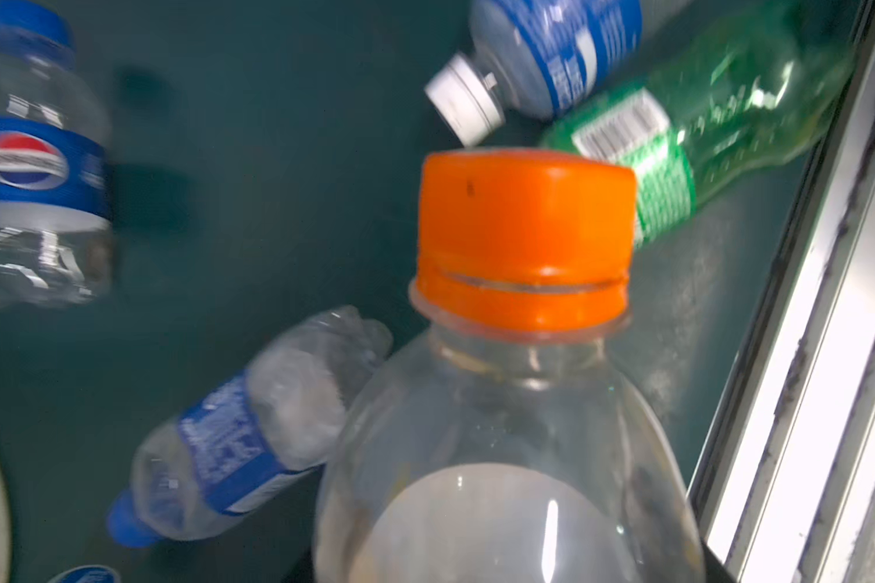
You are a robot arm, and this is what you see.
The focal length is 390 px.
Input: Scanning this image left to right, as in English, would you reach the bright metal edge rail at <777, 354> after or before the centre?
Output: after
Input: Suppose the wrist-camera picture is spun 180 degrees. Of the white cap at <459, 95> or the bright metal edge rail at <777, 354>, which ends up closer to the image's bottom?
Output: the white cap
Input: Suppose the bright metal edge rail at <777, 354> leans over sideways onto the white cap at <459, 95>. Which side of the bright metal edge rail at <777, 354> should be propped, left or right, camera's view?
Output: left
